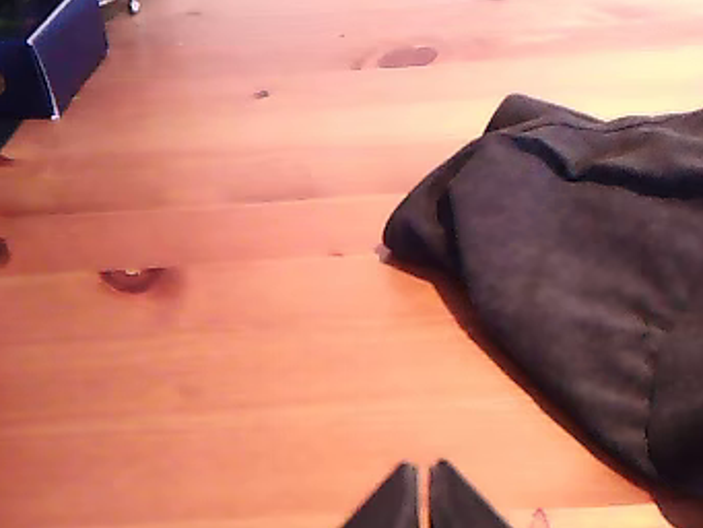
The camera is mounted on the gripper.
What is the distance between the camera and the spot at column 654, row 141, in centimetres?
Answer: Approximately 37.6 centimetres.
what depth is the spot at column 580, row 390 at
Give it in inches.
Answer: Approximately 12.0 inches.
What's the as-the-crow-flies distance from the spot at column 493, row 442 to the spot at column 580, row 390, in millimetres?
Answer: Approximately 34 millimetres.
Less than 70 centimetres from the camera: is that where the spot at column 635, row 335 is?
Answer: Yes.
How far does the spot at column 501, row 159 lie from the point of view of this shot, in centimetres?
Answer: Approximately 37.2 centimetres.
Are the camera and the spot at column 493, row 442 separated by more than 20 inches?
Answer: No.
